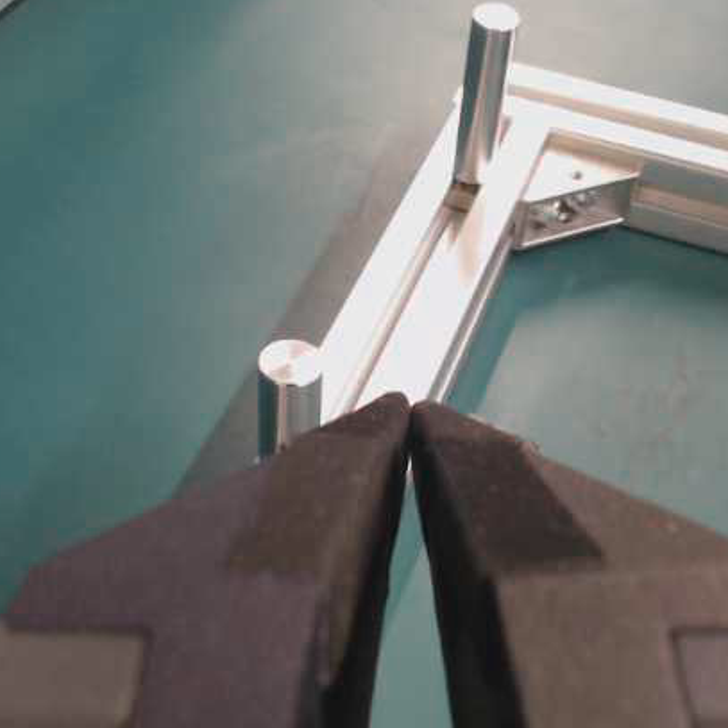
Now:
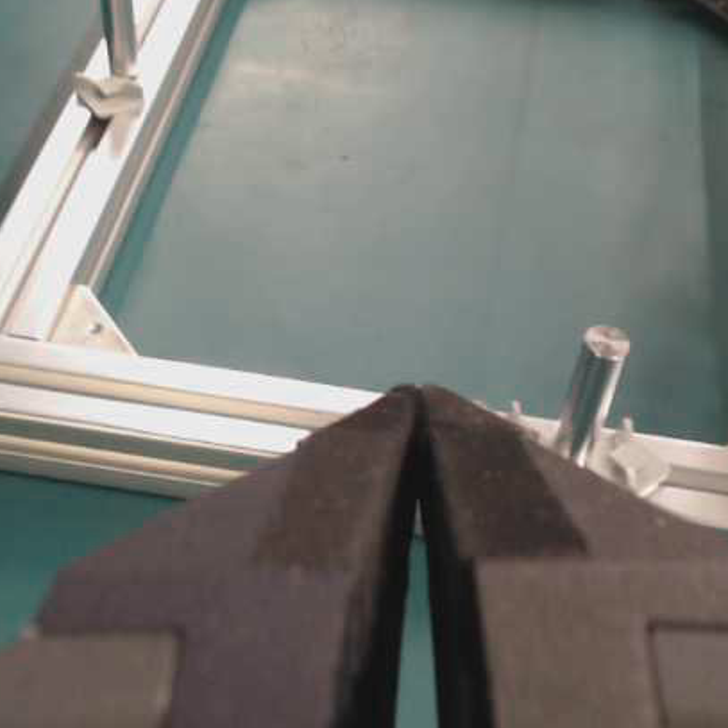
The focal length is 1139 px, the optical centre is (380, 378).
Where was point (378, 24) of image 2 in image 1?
[723, 396]
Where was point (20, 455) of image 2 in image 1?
out of view
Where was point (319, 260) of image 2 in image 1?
out of view
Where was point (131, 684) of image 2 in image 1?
on the gripper
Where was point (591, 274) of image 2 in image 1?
out of view
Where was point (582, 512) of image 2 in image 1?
on the gripper
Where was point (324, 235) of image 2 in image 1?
out of view
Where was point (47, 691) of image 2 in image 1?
on the gripper
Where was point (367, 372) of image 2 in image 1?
out of view
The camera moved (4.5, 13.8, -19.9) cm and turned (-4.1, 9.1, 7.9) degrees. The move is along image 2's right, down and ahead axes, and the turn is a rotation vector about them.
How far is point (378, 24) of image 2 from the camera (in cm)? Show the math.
In image 1: (723, 396)
Lens distortion: small
Without the rotation = (723, 396) rotated by (4.1, -9.1, -7.9) degrees = (528, 282)
Shift in y = 282 - 24 = 258 px
Pixels from centre = 282 - 378 = -96 px
Depth = (focal length * move down - pixels from centre * move ahead) / shift = (1139 * 13.8 - (-96) * (-19.9)) / 258 = (15718.2 - 1910.4) / 258 = 13807.8 / 258 = 53.5 cm
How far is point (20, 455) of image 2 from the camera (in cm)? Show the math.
In image 1: out of view, so can't triangulate
Depth ~ 34.3 cm
